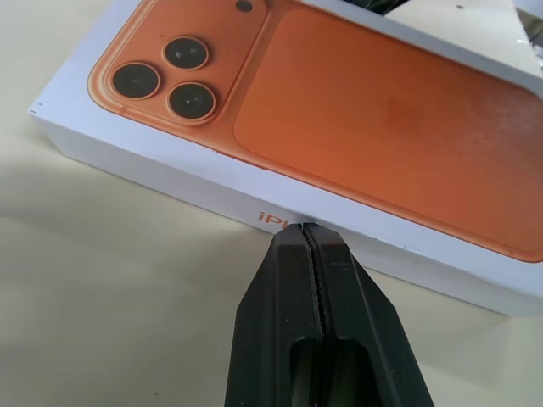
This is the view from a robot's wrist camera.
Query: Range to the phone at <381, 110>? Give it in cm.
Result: Close to 11.0 cm.
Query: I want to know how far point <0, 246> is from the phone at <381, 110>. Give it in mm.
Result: The distance is about 125 mm.
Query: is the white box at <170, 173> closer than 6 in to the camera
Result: Yes.
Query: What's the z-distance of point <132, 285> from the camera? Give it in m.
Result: Estimated at 0.100 m.
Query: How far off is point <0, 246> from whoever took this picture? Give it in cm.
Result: Maybe 9.8 cm.
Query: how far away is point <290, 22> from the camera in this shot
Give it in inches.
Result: 4.6 in or so.
